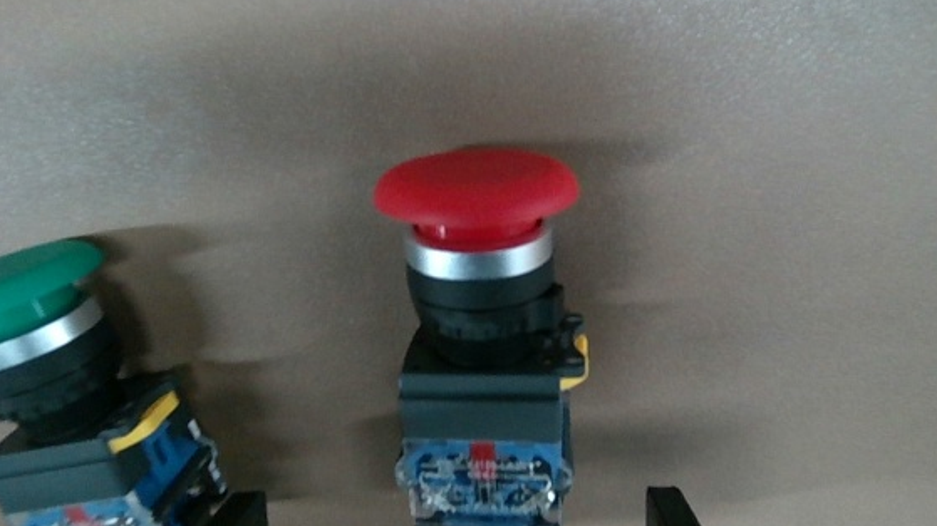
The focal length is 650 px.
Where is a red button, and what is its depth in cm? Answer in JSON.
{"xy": [471, 200], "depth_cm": 12.0}
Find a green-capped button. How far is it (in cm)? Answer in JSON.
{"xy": [24, 288], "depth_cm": 13.5}
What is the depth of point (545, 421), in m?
0.131
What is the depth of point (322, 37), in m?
0.137
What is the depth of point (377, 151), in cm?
14.4
